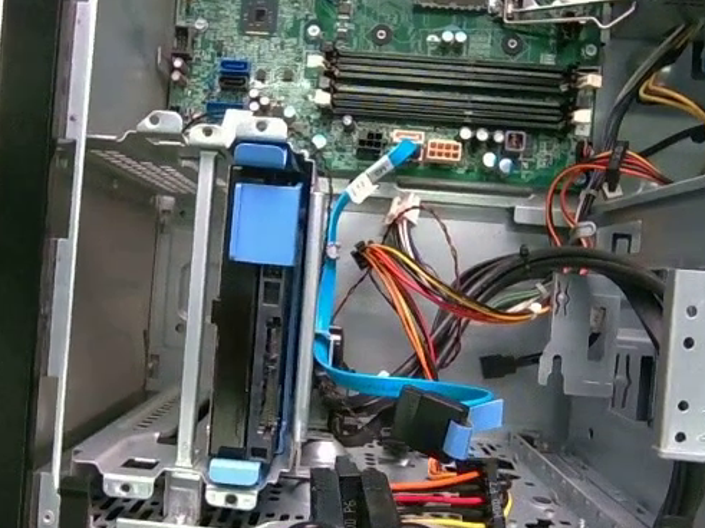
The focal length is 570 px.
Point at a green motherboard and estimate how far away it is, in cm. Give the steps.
Pixel: (359, 33)
Edge pixels: (175, 39), (598, 60)
Span in the image = sqrt((598 - 175)**2 + (60 - 39)**2) = 424 px
True span ~ 24.1 cm
Depth = focal length * true span / span in the image = 570 * 24.1 / 424 = 32.4 cm
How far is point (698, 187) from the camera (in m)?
0.214
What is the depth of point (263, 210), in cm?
18.8
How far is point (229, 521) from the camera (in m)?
0.190
